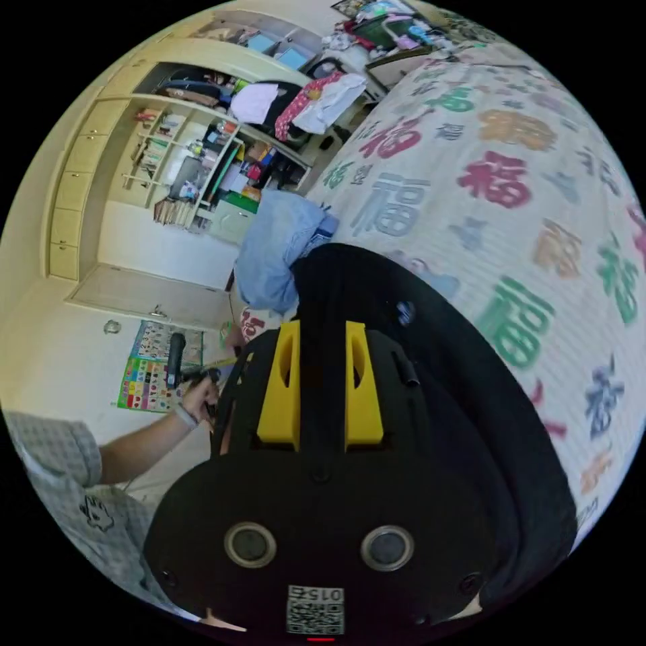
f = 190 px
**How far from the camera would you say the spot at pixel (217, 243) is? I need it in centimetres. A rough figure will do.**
191 cm

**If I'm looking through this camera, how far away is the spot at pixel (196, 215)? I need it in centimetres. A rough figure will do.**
131 cm

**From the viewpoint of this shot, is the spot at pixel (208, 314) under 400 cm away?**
yes

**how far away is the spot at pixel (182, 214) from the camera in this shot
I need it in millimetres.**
1192 mm

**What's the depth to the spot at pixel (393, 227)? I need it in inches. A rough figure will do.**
10 in

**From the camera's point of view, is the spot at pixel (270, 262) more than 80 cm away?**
no

